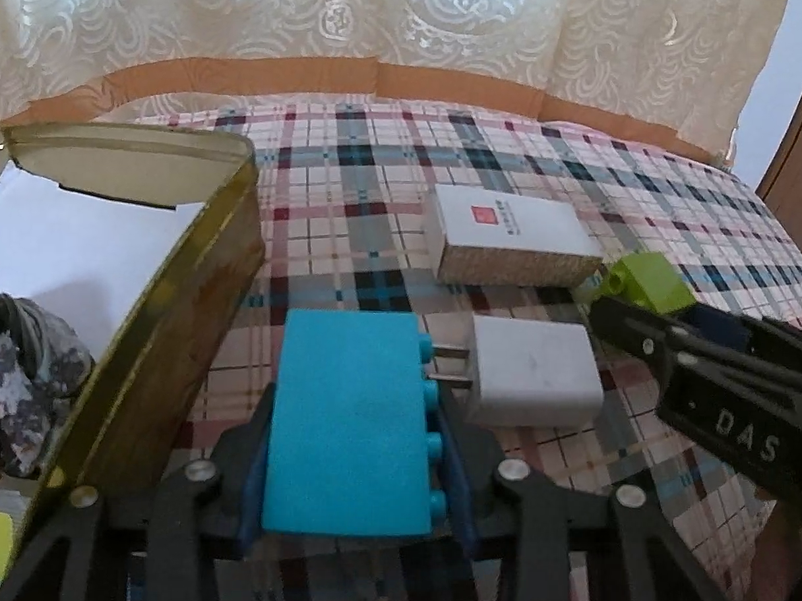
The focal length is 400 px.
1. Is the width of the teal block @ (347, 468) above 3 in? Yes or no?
no
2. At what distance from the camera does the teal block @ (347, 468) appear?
The depth is 3.4 in.
